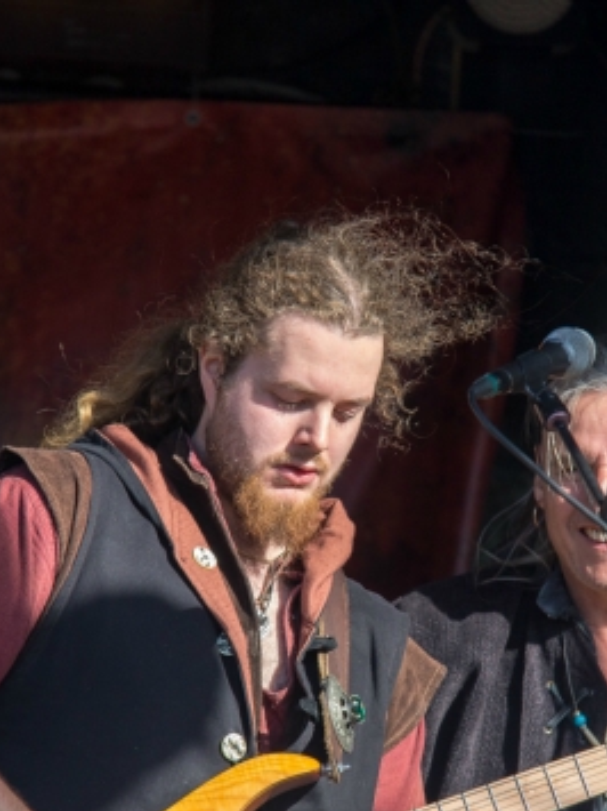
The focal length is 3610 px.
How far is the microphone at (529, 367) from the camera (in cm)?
534.8
